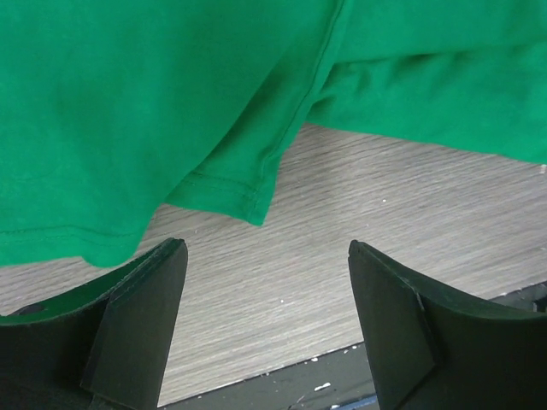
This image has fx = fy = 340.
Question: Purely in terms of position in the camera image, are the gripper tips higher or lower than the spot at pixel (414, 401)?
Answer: The gripper tips are higher in the camera image.

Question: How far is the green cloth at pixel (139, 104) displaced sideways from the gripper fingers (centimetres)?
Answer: Something like 6.0 cm to the left.

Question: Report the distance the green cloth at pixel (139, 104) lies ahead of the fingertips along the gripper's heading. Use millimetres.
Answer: 57 mm or so.

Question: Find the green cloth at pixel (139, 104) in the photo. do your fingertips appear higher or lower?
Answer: In the photo, the fingertips appear lower than the green cloth at pixel (139, 104).

